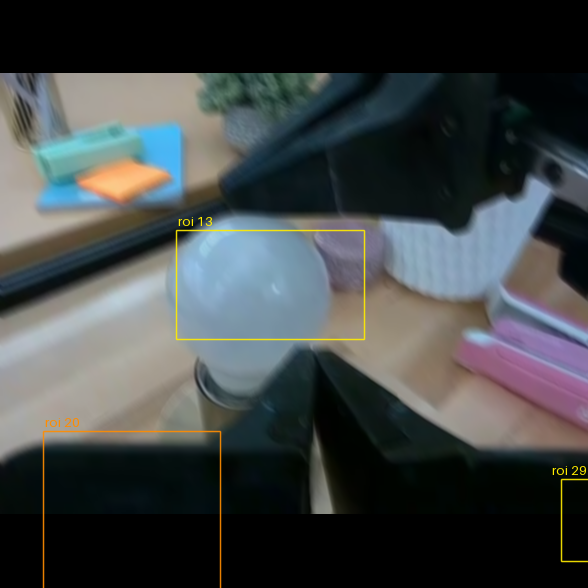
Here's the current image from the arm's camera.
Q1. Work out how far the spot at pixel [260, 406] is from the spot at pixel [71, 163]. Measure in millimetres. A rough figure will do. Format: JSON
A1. {"answer_mm": 468}

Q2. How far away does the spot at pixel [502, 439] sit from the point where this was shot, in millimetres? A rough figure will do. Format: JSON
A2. {"answer_mm": 258}

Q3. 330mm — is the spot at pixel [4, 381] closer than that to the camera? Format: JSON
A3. {"answer": true}

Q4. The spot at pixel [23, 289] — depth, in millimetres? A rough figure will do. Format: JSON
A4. {"answer_mm": 300}

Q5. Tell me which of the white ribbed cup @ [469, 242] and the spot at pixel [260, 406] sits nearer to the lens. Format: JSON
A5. {"answer": "spot at pixel [260, 406]"}

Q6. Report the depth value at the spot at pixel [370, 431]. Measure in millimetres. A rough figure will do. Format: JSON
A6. {"answer_mm": 63}

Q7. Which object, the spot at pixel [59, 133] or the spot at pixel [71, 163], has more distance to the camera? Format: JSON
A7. {"answer": "spot at pixel [59, 133]"}

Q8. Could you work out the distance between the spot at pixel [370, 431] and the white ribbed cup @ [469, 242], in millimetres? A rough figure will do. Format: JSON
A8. {"answer_mm": 282}

